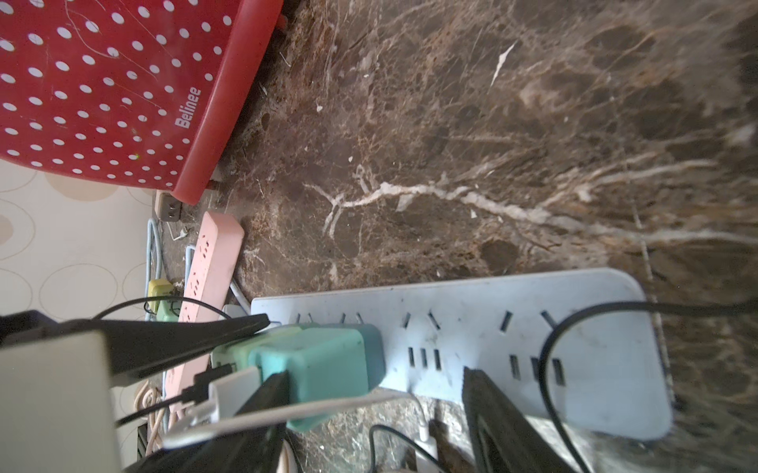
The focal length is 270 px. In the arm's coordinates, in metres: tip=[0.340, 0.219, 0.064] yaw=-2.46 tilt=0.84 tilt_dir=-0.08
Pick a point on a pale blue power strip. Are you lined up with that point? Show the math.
Pale blue power strip: at (472, 328)
Spot straight below the gripper: (417, 363)
Gap right in the picture ≈ 0.024 m
Gap up in the picture ≈ 0.017 m
Picture right, in the arm's axes = (cos(yaw), sin(yaw)) = (cos(-2.46), sin(-2.46)) = (-0.777, -0.630)
Picture up, in the arm's axes = (-sin(yaw), cos(yaw)) = (0.630, -0.777)
Move = gap right · picture right + gap up · picture up = 0.024 · (-0.777, -0.630) + 0.017 · (0.630, -0.777) = (-0.008, -0.028) m
Goal = tip + move = (0.340, 0.219) + (-0.008, -0.028) = (0.332, 0.191) m
Distance to move = √((-0.008)² + (-0.028)²) = 0.029 m
Lined up (within 0.02 m)? 0.029 ≥ 0.02, so no
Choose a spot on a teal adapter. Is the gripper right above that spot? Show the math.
Teal adapter: at (324, 369)
Spot straight below the gripper: (417, 363)
Gap right in the picture ≈ -0.022 m
Gap up in the picture ≈ 0.002 m
Picture right, in the arm's axes = (cos(yaw), sin(yaw)) = (cos(-2.46), sin(-2.46)) = (-0.777, -0.630)
Picture up, in the arm's axes = (-sin(yaw), cos(yaw)) = (0.630, -0.777)
Move = gap right · picture right + gap up · picture up = -0.022 · (-0.777, -0.630) + 0.002 · (0.630, -0.777) = (0.018, 0.012) m
Goal = tip + move = (0.340, 0.219) + (0.018, 0.012) = (0.358, 0.231) m
Distance to move = √(0.018² + 0.012²) = 0.022 m
Lined up (within 0.02 m)? 0.022 ≥ 0.02, so no
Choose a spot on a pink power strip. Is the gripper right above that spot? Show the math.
Pink power strip: at (213, 262)
Spot straight below the gripper: (417, 363)
Gap right in the picture ≈ -0.230 m
Gap up in the picture ≈ 0.036 m
Picture right, in the arm's axes = (cos(yaw), sin(yaw)) = (cos(-2.46), sin(-2.46)) = (-0.777, -0.630)
Picture up, in the arm's axes = (-sin(yaw), cos(yaw)) = (0.630, -0.777)
Move = gap right · picture right + gap up · picture up = -0.230 · (-0.777, -0.630) + 0.036 · (0.630, -0.777) = (0.201, 0.117) m
Goal = tip + move = (0.340, 0.219) + (0.201, 0.117) = (0.541, 0.336) m
Distance to move = √(0.201² + 0.117²) = 0.233 m
Lined up (within 0.02 m)? 0.233 ≥ 0.02, so no
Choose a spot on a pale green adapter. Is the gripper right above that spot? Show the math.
Pale green adapter: at (229, 352)
Spot straight below the gripper: (417, 363)
Gap right in the picture ≈ -0.076 m
Gap up in the picture ≈ 0.000 m
Picture right, in the arm's axes = (cos(yaw), sin(yaw)) = (cos(-2.46), sin(-2.46)) = (-0.777, -0.630)
Picture up, in the arm's axes = (-sin(yaw), cos(yaw)) = (0.630, -0.777)
Move = gap right · picture right + gap up · picture up = -0.076 · (-0.777, -0.630) + 0.000 · (0.630, -0.777) = (0.059, 0.048) m
Goal = tip + move = (0.340, 0.219) + (0.059, 0.048) = (0.399, 0.267) m
Distance to move = √(0.059² + 0.048²) = 0.076 m
Lined up (within 0.02 m)? 0.076 ≥ 0.02, so no
